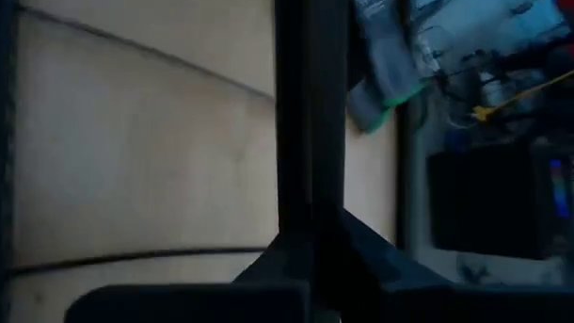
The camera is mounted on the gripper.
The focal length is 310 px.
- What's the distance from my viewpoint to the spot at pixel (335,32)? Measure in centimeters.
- The spot at pixel (335,32) sits about 8.0 cm away.
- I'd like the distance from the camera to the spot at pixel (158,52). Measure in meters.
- It's 0.235 m away.
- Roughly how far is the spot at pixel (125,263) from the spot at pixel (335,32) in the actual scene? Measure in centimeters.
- Just about 19.9 cm.
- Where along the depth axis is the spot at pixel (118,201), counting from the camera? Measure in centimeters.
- Roughly 20.5 cm.
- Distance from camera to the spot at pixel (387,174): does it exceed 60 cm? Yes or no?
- no
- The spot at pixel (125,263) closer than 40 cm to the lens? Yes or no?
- yes
